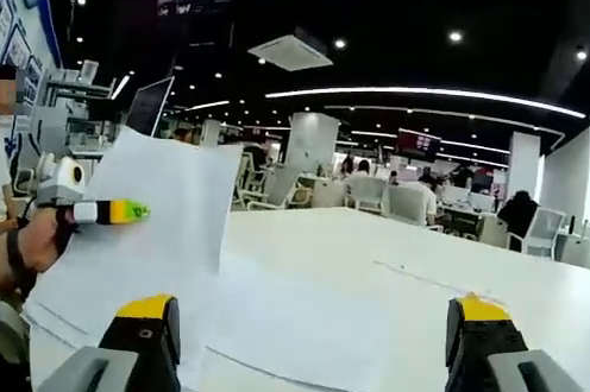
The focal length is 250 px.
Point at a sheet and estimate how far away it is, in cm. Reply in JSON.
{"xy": [158, 269], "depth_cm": 21.7}
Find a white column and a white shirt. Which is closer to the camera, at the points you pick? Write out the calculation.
White column: pixel (314, 132), depth ≈ 522.2 cm
White shirt: pixel (430, 201), depth ≈ 224.5 cm
Compare the depths: 224.5 < 522.2
Answer: white shirt
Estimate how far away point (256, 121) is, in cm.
514.5
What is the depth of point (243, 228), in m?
0.597
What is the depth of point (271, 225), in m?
0.690
